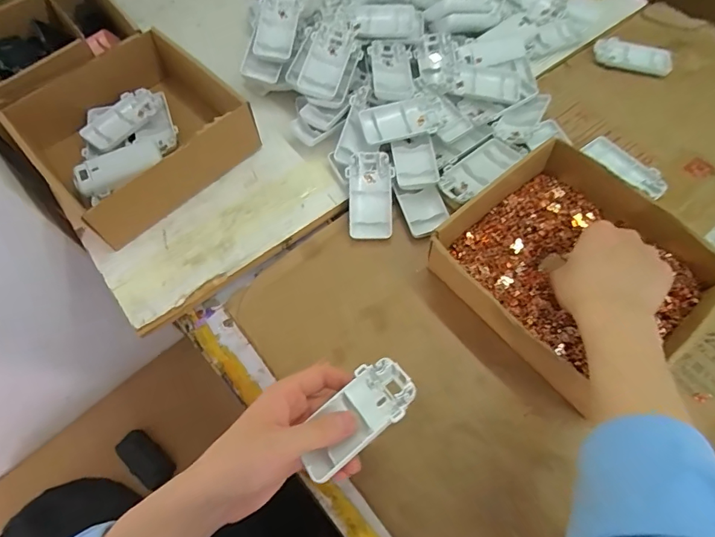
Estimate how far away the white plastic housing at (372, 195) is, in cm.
50.2
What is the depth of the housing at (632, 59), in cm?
60.8
